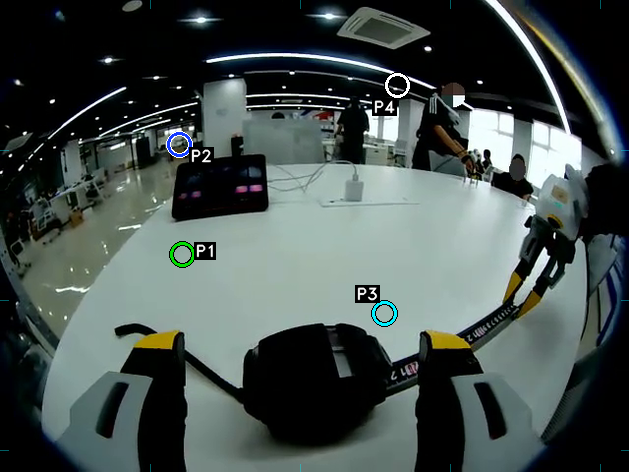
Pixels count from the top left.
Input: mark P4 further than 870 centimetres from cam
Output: no
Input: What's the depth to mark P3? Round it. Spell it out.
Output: twenty-one centimetres
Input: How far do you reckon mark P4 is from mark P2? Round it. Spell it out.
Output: five hundred eighty-three centimetres
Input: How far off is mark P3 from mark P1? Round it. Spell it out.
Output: thirty-one centimetres
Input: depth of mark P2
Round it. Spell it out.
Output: four hundred thirty-three centimetres
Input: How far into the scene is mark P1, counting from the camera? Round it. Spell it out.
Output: thirty centimetres
